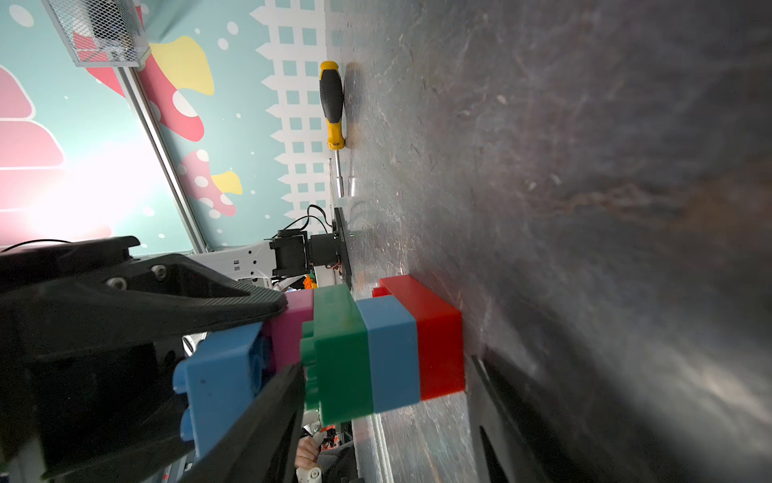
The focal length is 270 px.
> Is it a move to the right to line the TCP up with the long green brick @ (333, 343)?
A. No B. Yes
A. No
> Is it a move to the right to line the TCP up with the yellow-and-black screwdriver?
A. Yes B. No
B. No
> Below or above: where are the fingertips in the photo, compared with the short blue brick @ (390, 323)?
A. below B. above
A. below
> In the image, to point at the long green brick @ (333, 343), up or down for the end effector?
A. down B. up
B. up
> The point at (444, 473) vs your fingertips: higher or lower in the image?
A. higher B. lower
B. lower
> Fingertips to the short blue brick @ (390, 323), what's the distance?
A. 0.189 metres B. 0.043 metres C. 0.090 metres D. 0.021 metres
D. 0.021 metres
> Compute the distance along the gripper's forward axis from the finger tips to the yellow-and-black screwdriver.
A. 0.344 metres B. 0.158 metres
A. 0.344 metres
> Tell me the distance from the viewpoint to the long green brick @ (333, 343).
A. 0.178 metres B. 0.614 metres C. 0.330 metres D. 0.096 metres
D. 0.096 metres
